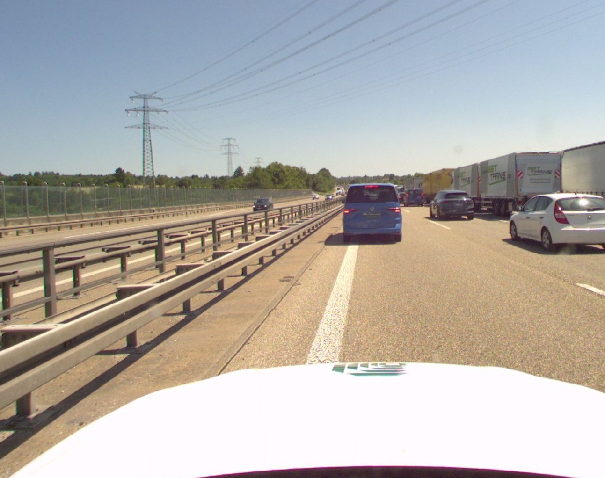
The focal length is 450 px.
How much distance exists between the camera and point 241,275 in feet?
28.1

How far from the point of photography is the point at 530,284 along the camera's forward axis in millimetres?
7138

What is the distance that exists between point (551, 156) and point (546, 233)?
47.9 feet

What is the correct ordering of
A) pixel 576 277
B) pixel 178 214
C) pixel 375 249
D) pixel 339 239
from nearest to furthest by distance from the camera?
1. pixel 576 277
2. pixel 375 249
3. pixel 339 239
4. pixel 178 214

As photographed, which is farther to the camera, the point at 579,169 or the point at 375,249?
the point at 579,169

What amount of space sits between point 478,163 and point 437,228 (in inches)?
603

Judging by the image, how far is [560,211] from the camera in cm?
1050

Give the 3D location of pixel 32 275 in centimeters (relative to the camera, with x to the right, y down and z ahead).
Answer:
(-341, 43, 648)

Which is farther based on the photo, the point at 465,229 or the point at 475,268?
the point at 465,229

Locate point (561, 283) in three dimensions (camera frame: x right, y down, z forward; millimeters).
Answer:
(4274, 738, 7046)

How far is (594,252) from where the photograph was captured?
10418 millimetres

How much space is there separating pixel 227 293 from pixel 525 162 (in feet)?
70.0

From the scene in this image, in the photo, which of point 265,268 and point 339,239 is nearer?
point 265,268

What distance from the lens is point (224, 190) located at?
78504 millimetres

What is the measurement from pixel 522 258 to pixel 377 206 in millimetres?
4789

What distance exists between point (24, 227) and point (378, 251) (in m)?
28.5

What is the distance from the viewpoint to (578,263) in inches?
355

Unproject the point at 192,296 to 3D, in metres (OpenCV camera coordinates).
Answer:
(-1.12, 0.58, 5.12)

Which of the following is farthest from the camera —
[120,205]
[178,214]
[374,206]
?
[178,214]

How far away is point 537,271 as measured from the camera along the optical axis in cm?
821

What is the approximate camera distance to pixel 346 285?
25.4 feet

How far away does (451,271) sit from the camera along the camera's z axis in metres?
8.77

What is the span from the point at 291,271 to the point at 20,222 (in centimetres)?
3137
